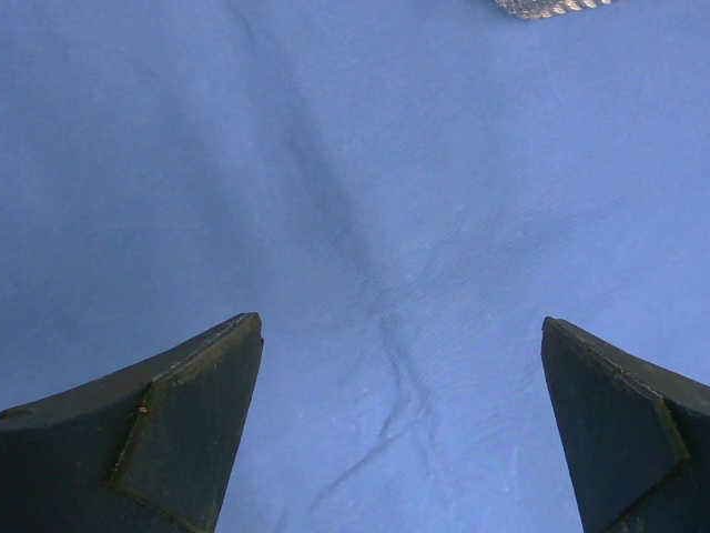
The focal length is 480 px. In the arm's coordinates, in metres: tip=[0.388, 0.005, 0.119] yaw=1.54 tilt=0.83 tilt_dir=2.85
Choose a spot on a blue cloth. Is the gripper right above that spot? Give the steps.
Blue cloth: pixel (409, 174)
Where the gripper would land: (351, 289)
Offset right in the picture ≈ 0.030 m
Offset up in the picture ≈ 0.059 m
Picture right, in the arm's axes = (cos(yaw), sin(yaw)) = (cos(1.54), sin(1.54)) = (0.031, 1.000)
Picture up, in the arm's axes = (-sin(yaw), cos(yaw)) = (-1.000, 0.031)
Move = offset right × picture right + offset up × picture up = 0.030 × (0.031, 1.000) + 0.059 × (-1.000, 0.031) = (-0.058, 0.032) m
New position = tip + move = (0.388, 0.005) + (-0.058, 0.032) = (0.330, 0.037) m
Length of the move = √((-0.058)² + 0.032²) = 0.066 m
Lined up (within 0.02 m)? 0.066 ≥ 0.02, so no
